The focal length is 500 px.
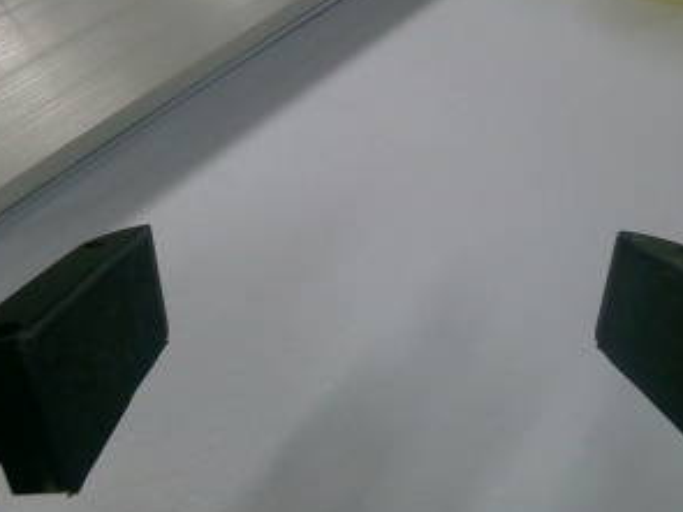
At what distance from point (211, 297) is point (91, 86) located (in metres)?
0.123

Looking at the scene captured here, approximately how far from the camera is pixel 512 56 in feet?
0.809

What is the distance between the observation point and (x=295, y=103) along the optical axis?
9.24 inches

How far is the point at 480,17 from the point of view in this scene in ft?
0.877

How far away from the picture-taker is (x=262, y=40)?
0.255 m

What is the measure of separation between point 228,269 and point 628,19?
242mm

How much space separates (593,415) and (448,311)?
0.174 feet

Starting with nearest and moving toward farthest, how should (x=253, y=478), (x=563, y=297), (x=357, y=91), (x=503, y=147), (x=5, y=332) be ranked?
(x=5, y=332) → (x=253, y=478) → (x=563, y=297) → (x=503, y=147) → (x=357, y=91)

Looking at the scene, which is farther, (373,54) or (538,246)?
(373,54)

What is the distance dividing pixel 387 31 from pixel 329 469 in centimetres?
21.8

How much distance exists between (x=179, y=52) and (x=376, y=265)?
0.474ft

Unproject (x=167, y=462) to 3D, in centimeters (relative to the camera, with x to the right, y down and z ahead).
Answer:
(-5.0, 6.0, 14.5)

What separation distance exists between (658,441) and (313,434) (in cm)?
9.9

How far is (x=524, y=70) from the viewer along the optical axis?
24.0cm

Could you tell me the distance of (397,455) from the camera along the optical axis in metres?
0.142

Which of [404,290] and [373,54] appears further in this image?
[373,54]

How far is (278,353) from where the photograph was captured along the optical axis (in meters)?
0.162

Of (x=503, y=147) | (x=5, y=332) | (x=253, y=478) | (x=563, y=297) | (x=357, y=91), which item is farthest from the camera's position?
(x=357, y=91)

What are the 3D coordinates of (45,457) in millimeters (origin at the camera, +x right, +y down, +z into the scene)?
(-40, 27, 68)

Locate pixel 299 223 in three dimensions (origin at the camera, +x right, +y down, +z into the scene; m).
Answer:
(-0.016, -0.012, 0.193)

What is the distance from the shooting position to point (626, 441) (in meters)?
0.141

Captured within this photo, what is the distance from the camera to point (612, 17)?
26.1 cm
